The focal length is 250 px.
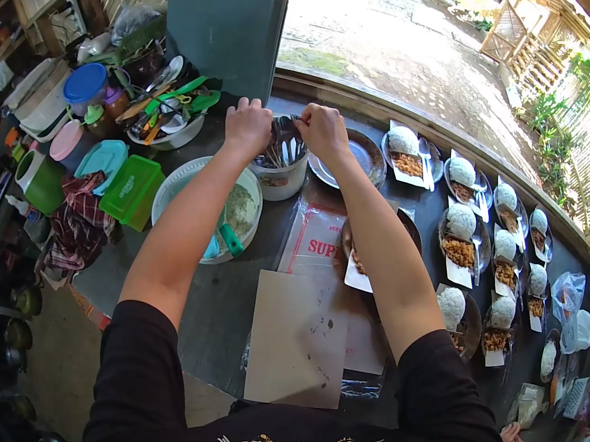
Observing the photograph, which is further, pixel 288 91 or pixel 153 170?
pixel 288 91

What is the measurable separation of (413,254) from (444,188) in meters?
0.417

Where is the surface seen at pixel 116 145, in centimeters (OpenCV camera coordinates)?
(-46.1, -19.9, 49.4)

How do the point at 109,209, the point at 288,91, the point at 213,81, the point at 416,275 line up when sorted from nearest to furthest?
the point at 416,275 → the point at 109,209 → the point at 213,81 → the point at 288,91

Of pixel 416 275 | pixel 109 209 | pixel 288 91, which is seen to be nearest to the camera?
pixel 416 275

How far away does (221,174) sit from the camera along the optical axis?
338mm

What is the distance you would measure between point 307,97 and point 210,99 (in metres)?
0.309

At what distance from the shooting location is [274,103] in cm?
67.3

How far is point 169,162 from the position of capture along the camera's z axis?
0.590 meters

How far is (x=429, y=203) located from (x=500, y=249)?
255 millimetres

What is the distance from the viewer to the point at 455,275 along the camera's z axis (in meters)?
0.461

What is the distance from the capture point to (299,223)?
526 mm

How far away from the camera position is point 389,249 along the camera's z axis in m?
0.297

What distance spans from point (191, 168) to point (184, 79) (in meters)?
0.323

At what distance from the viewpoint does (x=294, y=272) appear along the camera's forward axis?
1.603 feet

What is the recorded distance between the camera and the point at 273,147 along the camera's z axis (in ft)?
1.665

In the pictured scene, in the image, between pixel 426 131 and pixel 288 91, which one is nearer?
pixel 426 131

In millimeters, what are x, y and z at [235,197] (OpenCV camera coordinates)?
(-128, -50, 517)

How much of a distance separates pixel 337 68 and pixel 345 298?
267.2 cm

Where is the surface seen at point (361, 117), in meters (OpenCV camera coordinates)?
(0.196, -0.305, 0.664)

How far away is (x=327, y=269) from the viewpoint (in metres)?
0.495

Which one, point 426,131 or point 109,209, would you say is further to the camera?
point 426,131

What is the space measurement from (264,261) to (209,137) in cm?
36.7
